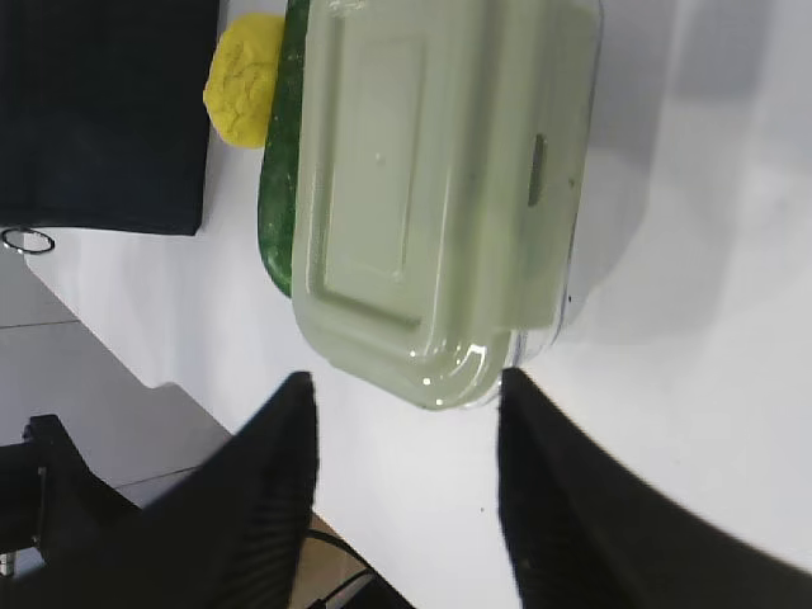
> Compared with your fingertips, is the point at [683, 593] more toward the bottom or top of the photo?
The point at [683, 593] is closer to the bottom edge than the fingertips.
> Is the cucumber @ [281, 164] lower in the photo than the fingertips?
No.
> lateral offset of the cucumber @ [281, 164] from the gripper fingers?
It's 2 inches left.
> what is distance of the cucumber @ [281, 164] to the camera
Close to 11 inches.
